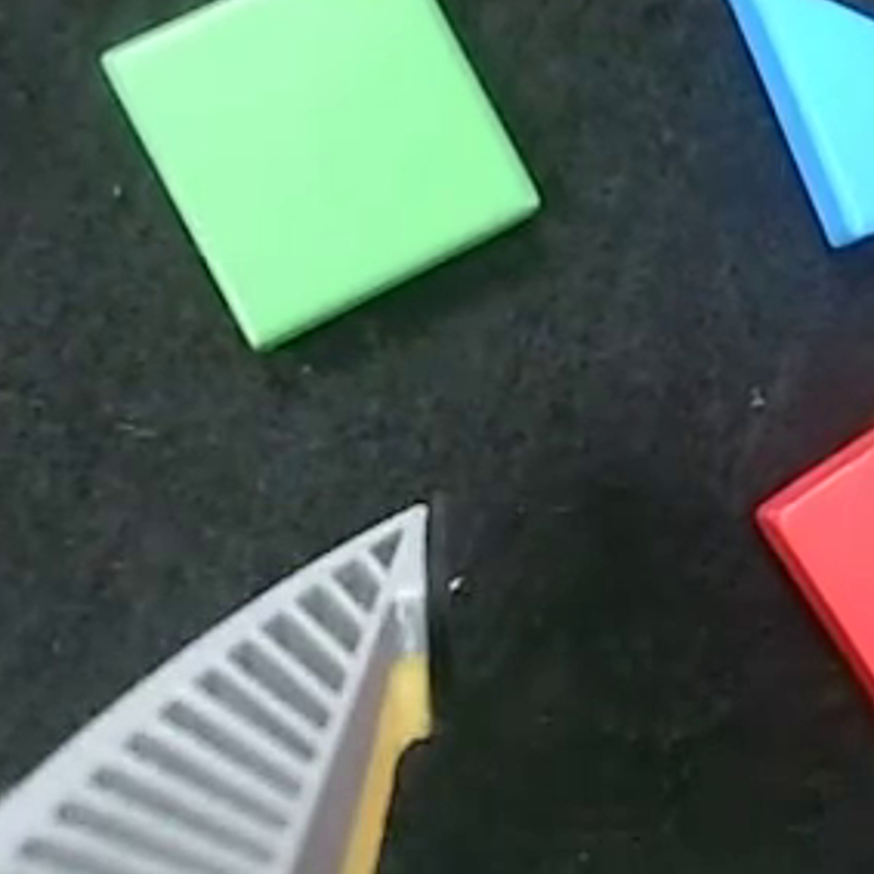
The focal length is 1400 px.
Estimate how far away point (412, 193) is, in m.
0.15
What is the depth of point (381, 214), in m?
0.15
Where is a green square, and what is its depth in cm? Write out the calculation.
Pixel: (322, 137)
Endpoints: (176, 207), (464, 58)
Size in the image = √((464 − 176)² + (207 − 58)²) = 324 px
Physical size ≈ 3.5 cm
Depth = focal length × physical size ÷ size in the image = 1400 × 3.5 ÷ 324 = 15.1 cm
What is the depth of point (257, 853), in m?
0.09
